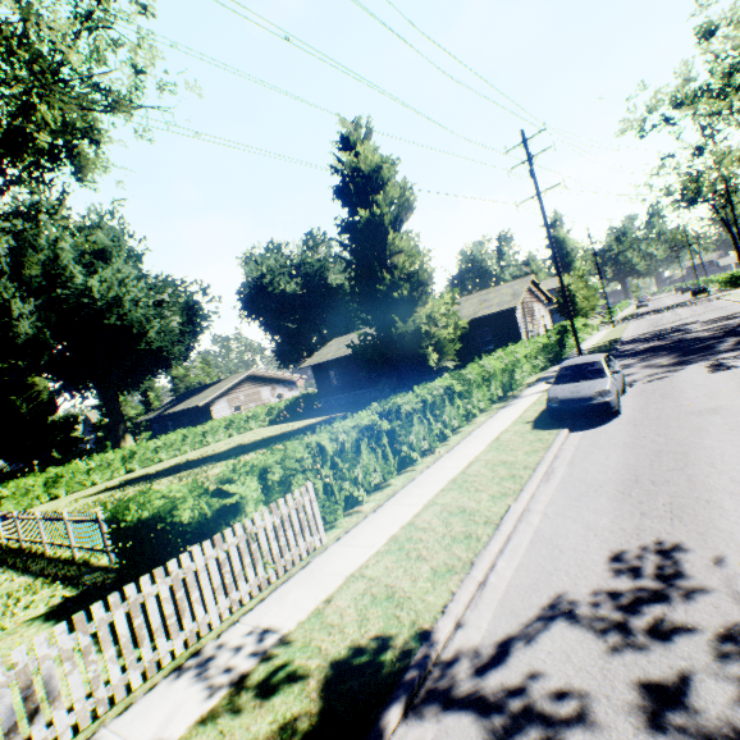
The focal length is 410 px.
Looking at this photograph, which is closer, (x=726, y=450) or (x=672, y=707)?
(x=672, y=707)

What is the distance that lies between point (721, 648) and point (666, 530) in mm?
2219

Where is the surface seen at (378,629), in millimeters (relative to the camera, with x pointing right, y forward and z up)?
(107, 5175, -3215)

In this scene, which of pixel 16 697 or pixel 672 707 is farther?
pixel 16 697

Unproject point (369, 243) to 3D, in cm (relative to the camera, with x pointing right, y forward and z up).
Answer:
(-3, 2916, 909)

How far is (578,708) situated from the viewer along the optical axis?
358cm

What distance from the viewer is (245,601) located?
22.3 ft

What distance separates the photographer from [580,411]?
11.7m

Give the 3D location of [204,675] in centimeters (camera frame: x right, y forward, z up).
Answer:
(-206, 523, -379)

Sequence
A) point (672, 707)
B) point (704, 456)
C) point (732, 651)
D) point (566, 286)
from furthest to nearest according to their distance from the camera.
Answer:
point (566, 286)
point (704, 456)
point (732, 651)
point (672, 707)

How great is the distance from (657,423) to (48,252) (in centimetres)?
4294

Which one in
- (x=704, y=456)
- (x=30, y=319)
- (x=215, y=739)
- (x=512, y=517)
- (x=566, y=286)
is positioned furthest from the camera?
(x=566, y=286)

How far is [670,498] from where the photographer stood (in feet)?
21.5

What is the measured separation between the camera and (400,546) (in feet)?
23.7

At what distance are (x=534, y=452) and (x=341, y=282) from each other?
44.0 meters

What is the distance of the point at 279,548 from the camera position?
787cm

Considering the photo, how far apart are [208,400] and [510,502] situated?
36393mm

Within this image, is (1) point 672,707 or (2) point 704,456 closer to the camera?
(1) point 672,707

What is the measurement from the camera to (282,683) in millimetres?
4711

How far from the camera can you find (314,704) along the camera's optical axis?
14.0 feet

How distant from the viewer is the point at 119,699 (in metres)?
5.24

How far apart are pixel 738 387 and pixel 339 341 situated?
3378 cm

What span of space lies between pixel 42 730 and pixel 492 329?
28.7 metres
